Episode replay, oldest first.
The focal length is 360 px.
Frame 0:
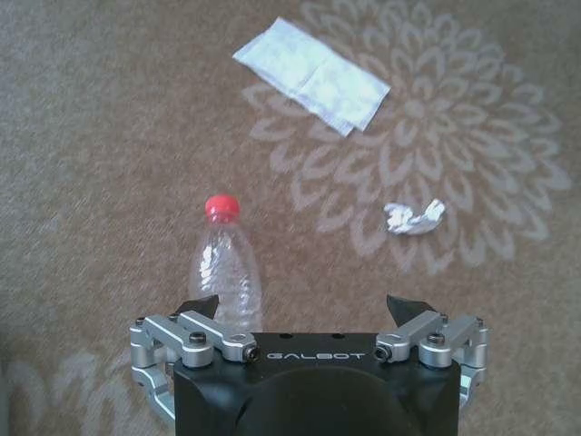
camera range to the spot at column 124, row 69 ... 0.43 m
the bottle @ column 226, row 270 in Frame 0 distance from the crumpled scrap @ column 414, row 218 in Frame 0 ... 0.22 m
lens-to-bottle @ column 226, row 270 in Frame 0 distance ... 0.31 m
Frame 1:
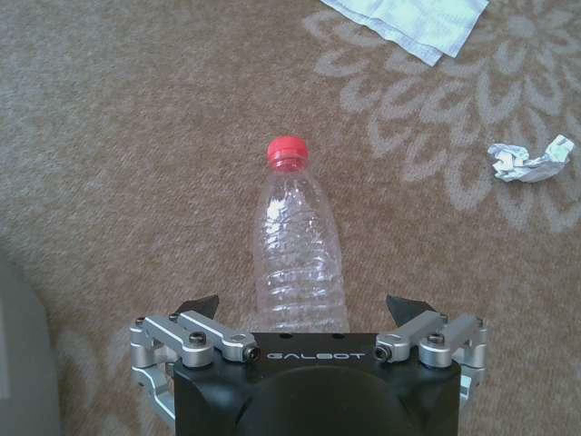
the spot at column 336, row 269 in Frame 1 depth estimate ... 0.25 m
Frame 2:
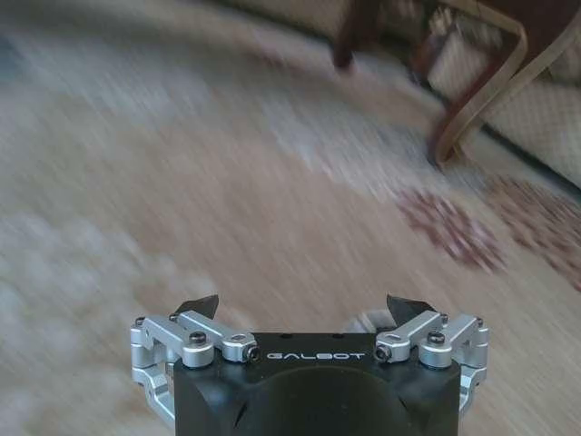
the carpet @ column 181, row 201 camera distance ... 0.44 m
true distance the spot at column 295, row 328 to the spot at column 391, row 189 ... 0.41 m
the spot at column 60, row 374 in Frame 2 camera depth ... 0.25 m
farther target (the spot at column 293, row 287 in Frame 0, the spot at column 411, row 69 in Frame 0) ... the spot at column 411, row 69 in Frame 0
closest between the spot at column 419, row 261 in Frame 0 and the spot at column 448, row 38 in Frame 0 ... the spot at column 419, row 261 in Frame 0
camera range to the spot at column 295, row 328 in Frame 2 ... 0.35 m
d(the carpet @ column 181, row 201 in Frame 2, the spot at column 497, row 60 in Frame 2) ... 0.70 m
